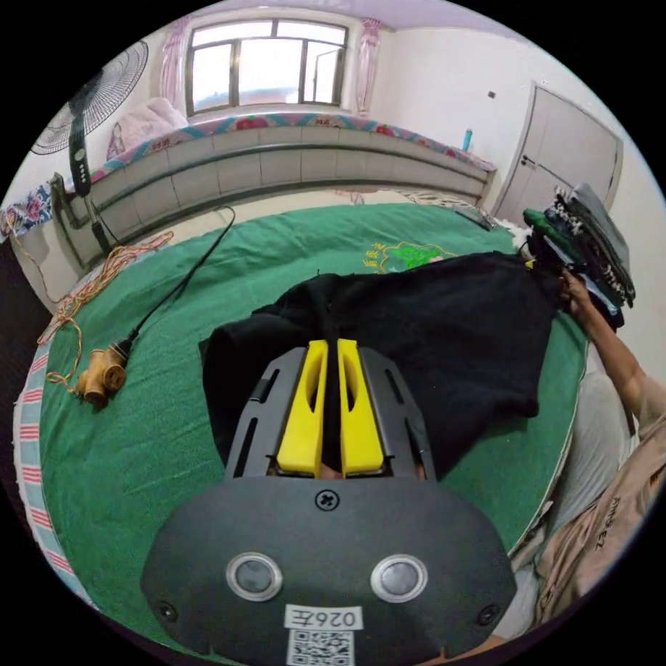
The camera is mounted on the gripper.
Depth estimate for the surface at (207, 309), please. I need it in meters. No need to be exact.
about 0.25 meters
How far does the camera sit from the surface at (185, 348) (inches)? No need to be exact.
about 8 inches
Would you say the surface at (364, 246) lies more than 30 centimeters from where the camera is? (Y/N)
Y
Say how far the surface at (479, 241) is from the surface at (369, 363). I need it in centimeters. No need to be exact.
about 62 centimeters
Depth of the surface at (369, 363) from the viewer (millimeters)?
about 101 millimeters
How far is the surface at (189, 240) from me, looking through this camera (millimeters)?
about 341 millimeters
